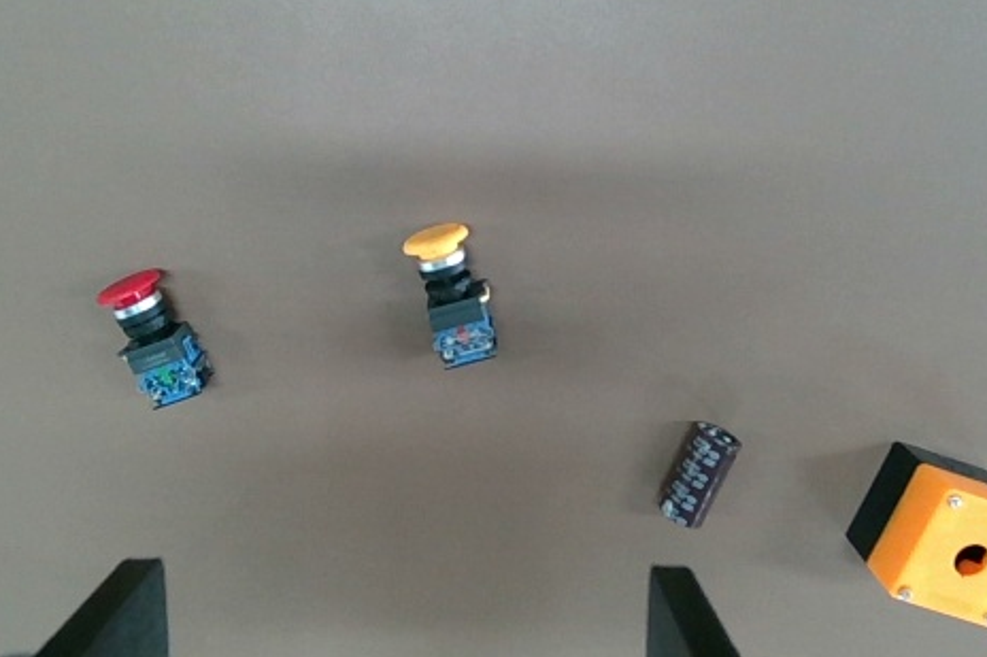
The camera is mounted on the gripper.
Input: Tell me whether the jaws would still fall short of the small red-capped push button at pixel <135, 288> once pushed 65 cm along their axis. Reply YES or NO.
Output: NO
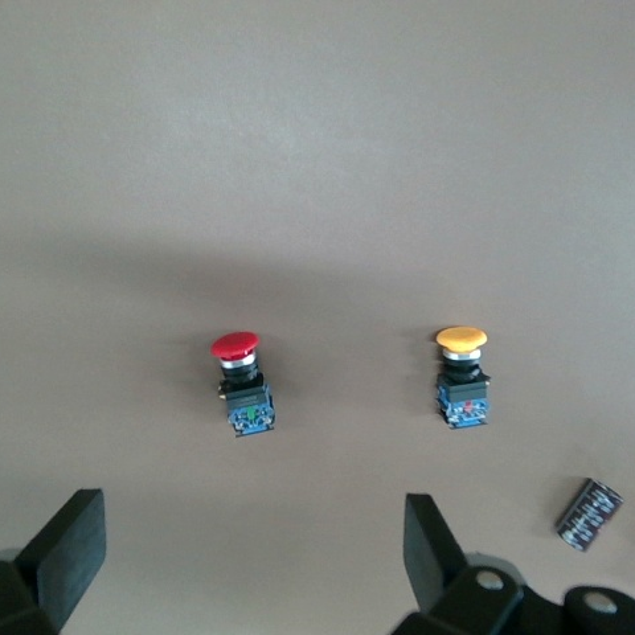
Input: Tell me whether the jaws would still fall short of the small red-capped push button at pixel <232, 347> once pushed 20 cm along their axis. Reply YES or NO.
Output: YES
